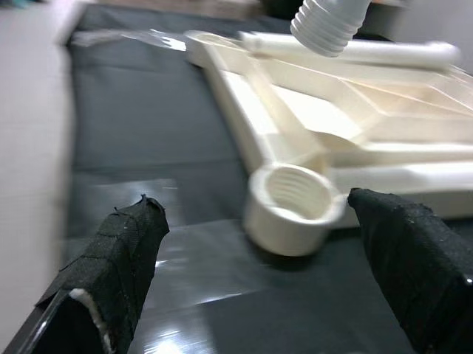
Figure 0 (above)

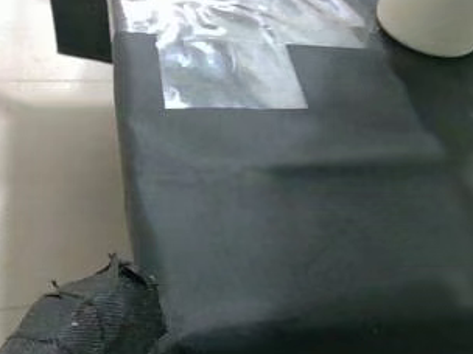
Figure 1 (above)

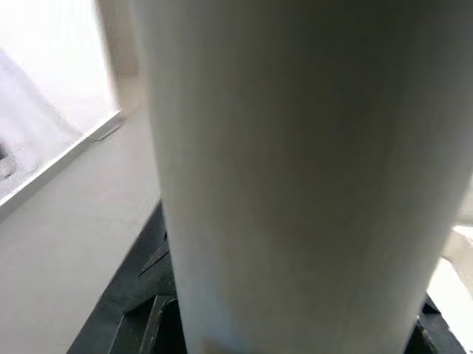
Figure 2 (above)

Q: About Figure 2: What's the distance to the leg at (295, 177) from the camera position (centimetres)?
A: ~4.6 cm.
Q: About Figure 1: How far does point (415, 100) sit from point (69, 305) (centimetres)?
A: ~19.0 cm.
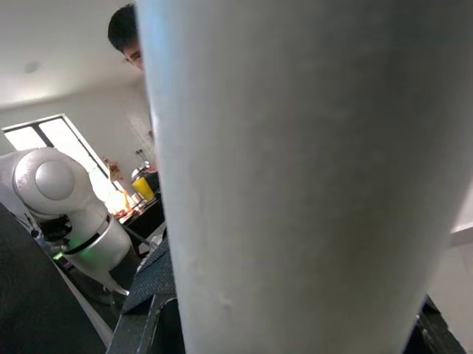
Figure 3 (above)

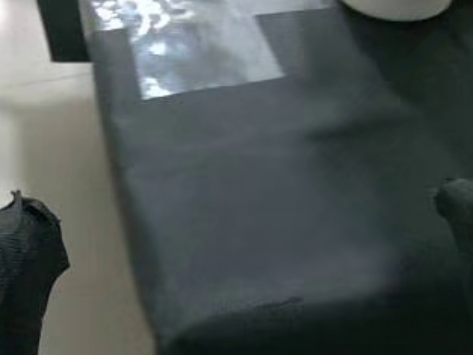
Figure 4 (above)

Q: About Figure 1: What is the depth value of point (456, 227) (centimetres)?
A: ~19.7 cm.
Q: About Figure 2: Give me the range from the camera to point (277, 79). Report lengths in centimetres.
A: ~4.4 cm.
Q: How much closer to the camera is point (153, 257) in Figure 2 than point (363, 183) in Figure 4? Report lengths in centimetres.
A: 13.4 cm.
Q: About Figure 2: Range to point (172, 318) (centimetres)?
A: ~6.4 cm.
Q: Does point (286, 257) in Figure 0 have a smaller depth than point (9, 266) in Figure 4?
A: Nope.
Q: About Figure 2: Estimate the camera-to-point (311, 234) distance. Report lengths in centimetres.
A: ~4.9 cm.
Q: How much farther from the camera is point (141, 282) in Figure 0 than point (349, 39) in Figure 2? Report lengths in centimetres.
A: 3.8 cm.
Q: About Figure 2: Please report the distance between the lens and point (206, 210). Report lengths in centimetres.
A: ~5.4 cm.
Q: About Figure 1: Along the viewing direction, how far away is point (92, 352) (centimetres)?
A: ~7.7 cm.
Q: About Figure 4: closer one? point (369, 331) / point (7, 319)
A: Point (7, 319).
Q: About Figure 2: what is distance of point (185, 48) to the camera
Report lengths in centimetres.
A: ~4.8 cm.
